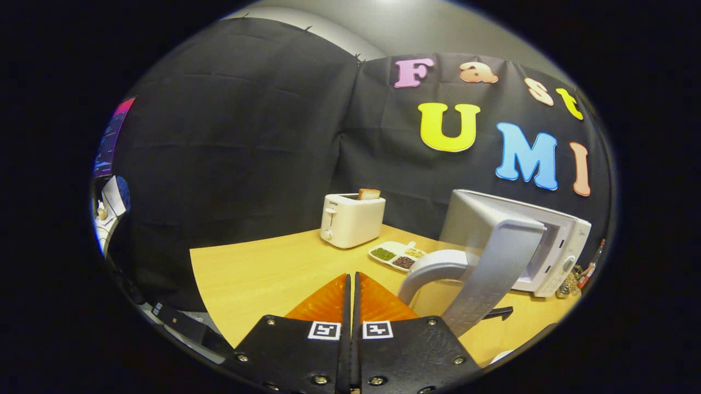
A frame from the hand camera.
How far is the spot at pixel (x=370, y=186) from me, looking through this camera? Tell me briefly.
The spot at pixel (x=370, y=186) sits 36.9 inches from the camera.
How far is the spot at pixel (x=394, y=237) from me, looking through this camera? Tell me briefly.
The spot at pixel (x=394, y=237) sits 26.5 inches from the camera.
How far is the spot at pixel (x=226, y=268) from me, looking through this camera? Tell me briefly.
The spot at pixel (x=226, y=268) sits 11.9 inches from the camera.
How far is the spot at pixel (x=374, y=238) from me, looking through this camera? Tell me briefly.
The spot at pixel (x=374, y=238) sits 25.2 inches from the camera.
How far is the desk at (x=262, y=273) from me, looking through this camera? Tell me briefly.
The desk at (x=262, y=273) sits 13.1 inches from the camera.
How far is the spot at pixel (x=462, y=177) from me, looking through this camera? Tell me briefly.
The spot at pixel (x=462, y=177) sits 26.7 inches from the camera.
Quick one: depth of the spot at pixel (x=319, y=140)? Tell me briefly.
The estimated depth of the spot at pixel (x=319, y=140) from the camera is 35.2 inches.
